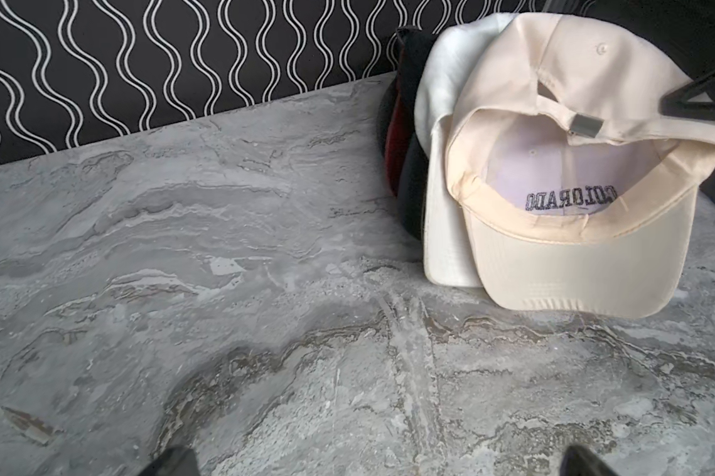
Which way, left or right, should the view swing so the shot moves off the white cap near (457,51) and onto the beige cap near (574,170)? Right
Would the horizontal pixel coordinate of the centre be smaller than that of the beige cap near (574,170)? Yes
